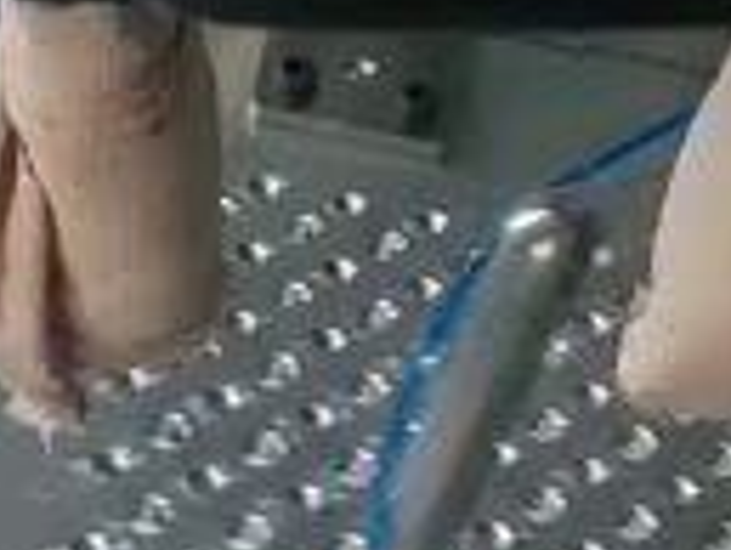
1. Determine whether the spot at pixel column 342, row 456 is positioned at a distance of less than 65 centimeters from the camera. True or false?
True
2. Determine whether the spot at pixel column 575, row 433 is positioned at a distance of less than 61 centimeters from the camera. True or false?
True
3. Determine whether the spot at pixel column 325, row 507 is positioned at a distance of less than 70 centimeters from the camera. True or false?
True
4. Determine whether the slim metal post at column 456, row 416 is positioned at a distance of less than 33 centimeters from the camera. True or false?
True
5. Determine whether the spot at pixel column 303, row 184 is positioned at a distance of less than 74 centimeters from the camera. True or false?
True
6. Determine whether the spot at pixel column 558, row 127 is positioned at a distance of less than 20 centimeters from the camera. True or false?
False
